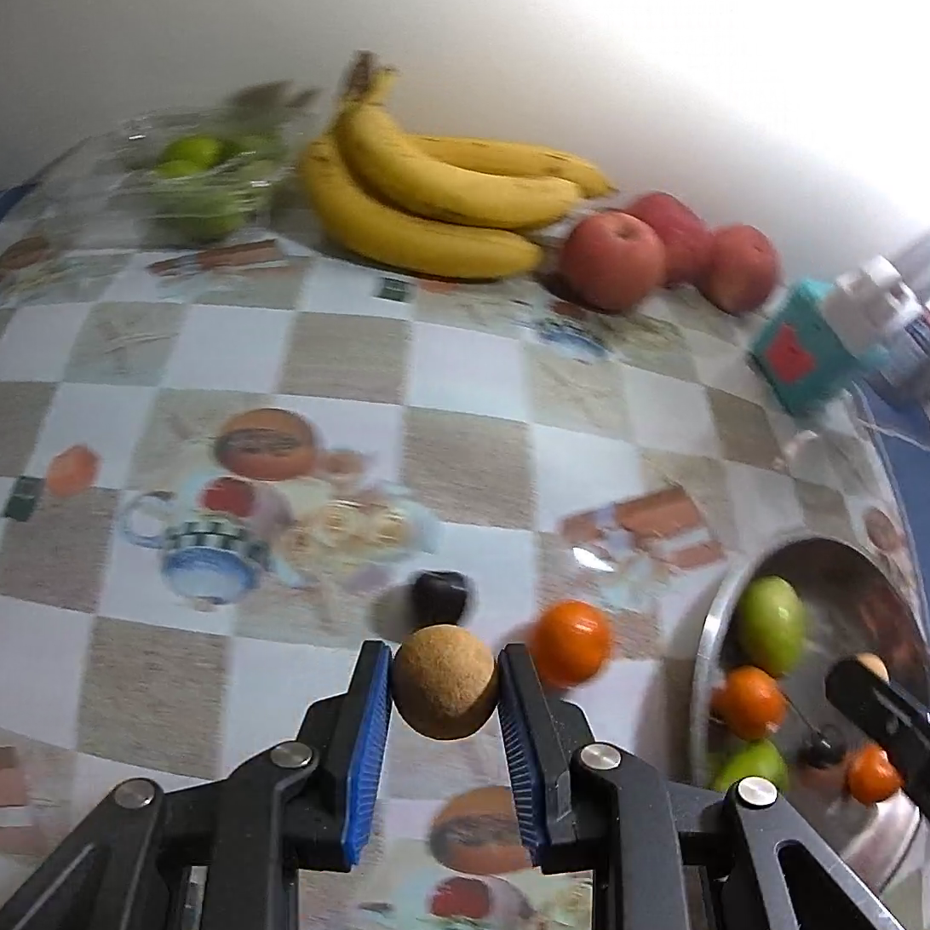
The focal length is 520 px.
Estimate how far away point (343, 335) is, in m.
0.28
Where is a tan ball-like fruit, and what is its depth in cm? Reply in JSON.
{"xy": [445, 686], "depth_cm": 10.3}
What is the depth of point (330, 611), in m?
0.22
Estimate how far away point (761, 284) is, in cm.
34.1
